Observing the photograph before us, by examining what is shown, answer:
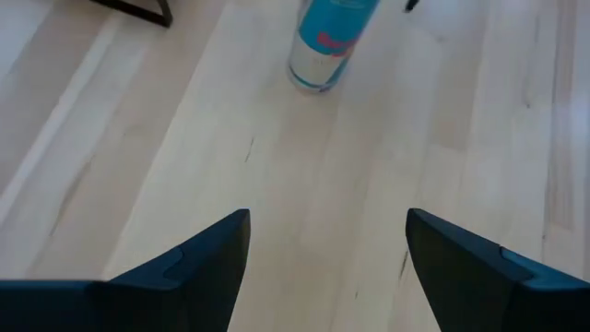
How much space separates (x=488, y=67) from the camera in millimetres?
334

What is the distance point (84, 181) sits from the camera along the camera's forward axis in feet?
0.794

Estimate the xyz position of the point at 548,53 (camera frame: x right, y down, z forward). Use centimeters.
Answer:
(30.1, -13.8, 35.4)

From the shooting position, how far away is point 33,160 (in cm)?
23.9

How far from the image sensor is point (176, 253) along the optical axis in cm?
7.1

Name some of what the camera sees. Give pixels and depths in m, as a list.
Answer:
- can (327, 46): 0.212 m

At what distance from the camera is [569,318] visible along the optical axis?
4.7 centimetres

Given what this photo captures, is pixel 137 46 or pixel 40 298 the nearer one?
pixel 40 298

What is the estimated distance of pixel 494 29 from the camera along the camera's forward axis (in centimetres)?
34.9

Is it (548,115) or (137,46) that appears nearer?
(137,46)

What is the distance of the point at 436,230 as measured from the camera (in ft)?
0.276

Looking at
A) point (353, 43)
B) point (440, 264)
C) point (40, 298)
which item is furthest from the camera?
point (353, 43)

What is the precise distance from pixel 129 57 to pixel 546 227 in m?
0.438

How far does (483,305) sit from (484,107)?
0.317 metres

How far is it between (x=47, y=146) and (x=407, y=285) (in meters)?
0.328

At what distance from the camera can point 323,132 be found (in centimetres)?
28.5

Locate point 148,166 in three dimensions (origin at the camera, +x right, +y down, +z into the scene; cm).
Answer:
(-12.7, -0.2, 25.3)

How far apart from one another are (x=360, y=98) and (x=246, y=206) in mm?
155
